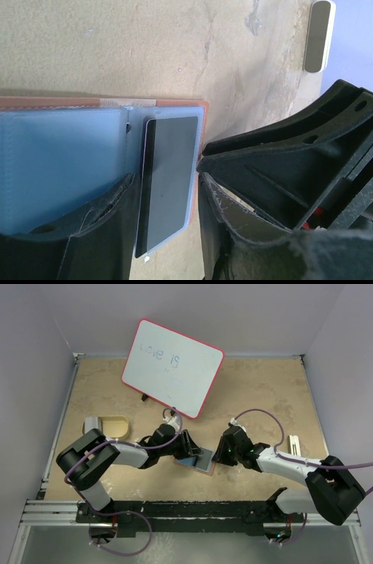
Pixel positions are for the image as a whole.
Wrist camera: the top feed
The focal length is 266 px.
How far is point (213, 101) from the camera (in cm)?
22.5
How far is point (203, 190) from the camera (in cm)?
11.4
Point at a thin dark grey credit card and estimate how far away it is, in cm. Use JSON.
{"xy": [167, 174], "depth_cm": 17.2}
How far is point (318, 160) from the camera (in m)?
0.17
